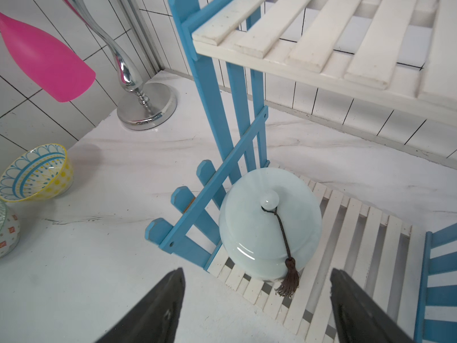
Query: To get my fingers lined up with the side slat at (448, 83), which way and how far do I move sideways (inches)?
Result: right 3.2
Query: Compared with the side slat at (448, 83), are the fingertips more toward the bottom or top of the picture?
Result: bottom
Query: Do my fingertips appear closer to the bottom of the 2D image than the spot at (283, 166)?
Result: yes
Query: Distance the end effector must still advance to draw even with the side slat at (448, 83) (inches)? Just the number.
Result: 1.1
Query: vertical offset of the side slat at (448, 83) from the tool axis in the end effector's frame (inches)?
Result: up 3.2
